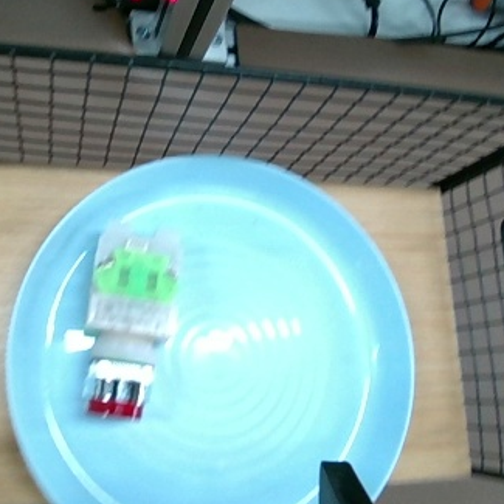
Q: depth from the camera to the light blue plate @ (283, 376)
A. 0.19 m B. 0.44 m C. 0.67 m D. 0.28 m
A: D
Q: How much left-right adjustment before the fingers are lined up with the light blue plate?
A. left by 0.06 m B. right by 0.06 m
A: B
